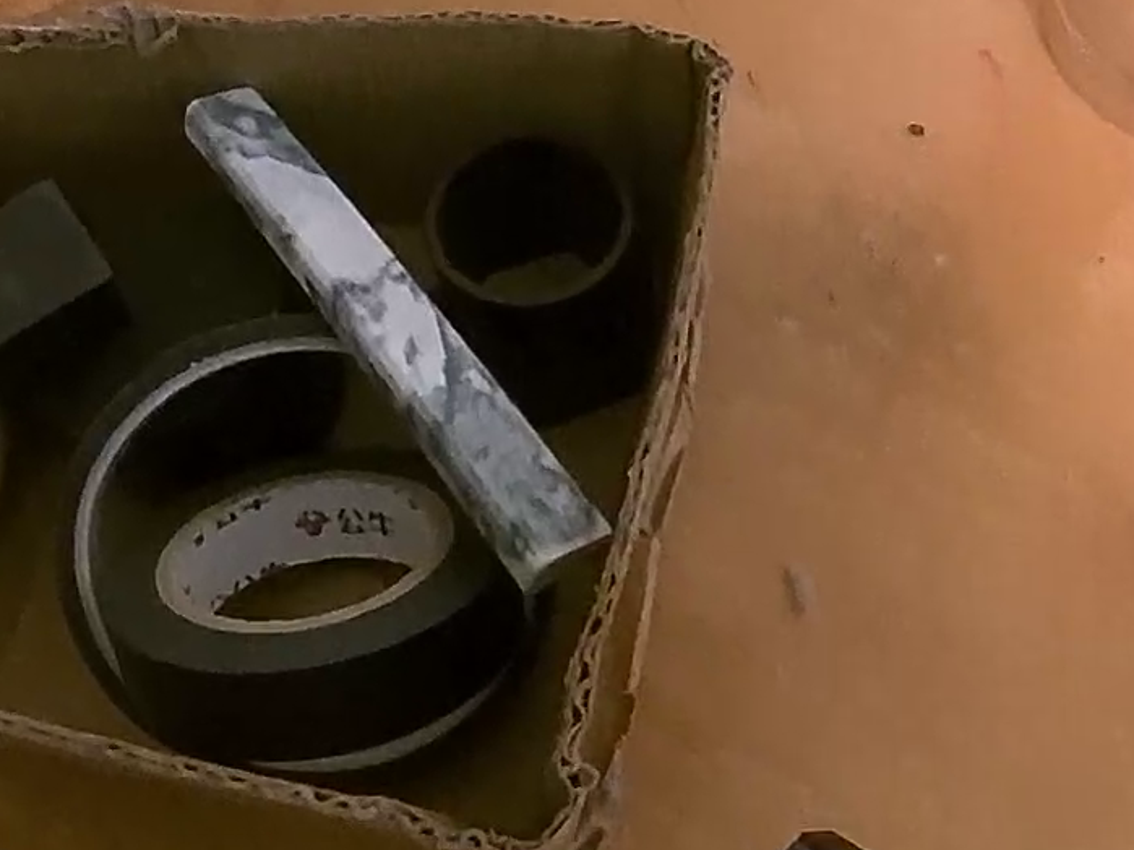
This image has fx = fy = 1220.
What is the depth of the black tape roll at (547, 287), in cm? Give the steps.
Physical span ~ 5.5 cm
Edge pixels: (502, 141), (585, 412)
Apparent span = sqrt((585 - 502)**2 + (412 - 141)**2) = 283 px
Distance from the camera = focal length * physical span / apparent span = 1220 * 5.5 / 283 = 23.7 cm
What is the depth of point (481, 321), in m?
0.213
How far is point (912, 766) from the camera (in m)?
0.217
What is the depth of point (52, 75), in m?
0.234
